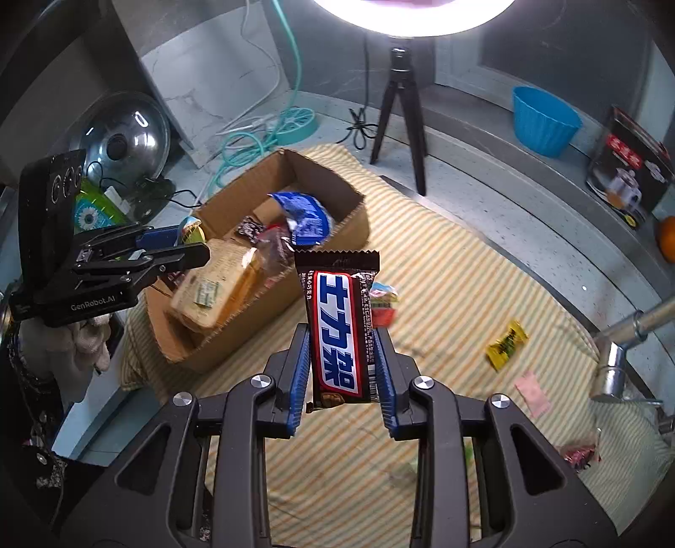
Q1. How far does the box at (333,186) sit from pixel (341,256)?
A: 9.8 cm B: 18.1 cm
A1. B

Q2. distance camera the yellow pack at (506,344)
A: 34.1 cm B: 20.1 cm
A2. B

Q3. How much depth separates the pink pack at (533,390) from the tripod at (413,116)?
A: 10.0 cm B: 6.1 cm
A3. A

Q4. Looking at this photo, is pixel (160,173) or the striped cloth at (443,295) farther from where the picture was taken?
A: pixel (160,173) B: the striped cloth at (443,295)
A4. A

